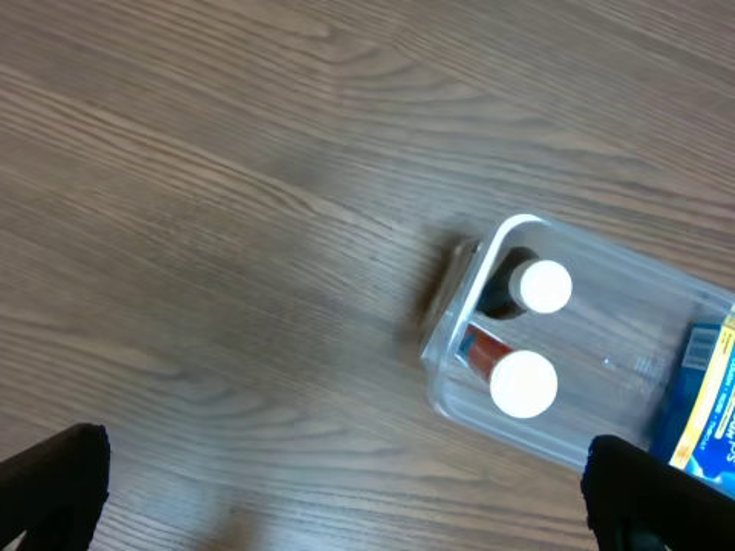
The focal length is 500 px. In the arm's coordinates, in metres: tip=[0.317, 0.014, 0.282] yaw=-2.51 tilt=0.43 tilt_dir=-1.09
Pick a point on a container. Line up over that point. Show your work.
Container: pixel (610, 339)
Spot straight below the gripper: (318, 309)
Error right in the image ~ 0.235 m
Error up in the image ~ -0.024 m
Image right, in the arm's axes = (cos(yaw), sin(yaw)) = (cos(-2.51), sin(-2.51)) = (-0.807, -0.590)
Image up, in the arm's axes = (-sin(yaw), cos(yaw)) = (0.590, -0.807)
Move = error right * image right + error up * image up = 0.235 * (-0.807, -0.590) + (-0.024) * (0.590, -0.807) = (-0.204, -0.119) m
New position = tip + move = (0.317, 0.014) + (-0.204, -0.119) = (0.113, -0.105) m
Length of the move = sqrt((-0.204)**2 + (-0.119)**2) = 0.236 m
Lined up to begin with (within 0.02 m)? 0.236 >= 0.02, so no
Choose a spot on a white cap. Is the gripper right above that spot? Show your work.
White cap: pixel (524, 375)
Spot straight below the gripper: (318, 309)
Error right in the image ~ 0.103 m
Error up in the image ~ -0.021 m
Image right, in the arm's axes = (cos(yaw), sin(yaw)) = (cos(-2.51), sin(-2.51)) = (-0.807, -0.590)
Image up, in the arm's axes = (-sin(yaw), cos(yaw)) = (0.590, -0.807)
Move = error right * image right + error up * image up = 0.103 * (-0.807, -0.590) + (-0.021) * (0.590, -0.807) = (-0.096, -0.044) m
New position = tip + move = (0.317, 0.014) + (-0.096, -0.044) = (0.221, -0.030) m
Length of the move = sqrt((-0.096)**2 + (-0.044)**2) = 0.106 m
Lined up (within 0.02 m)? 0.106 >= 0.02, so no
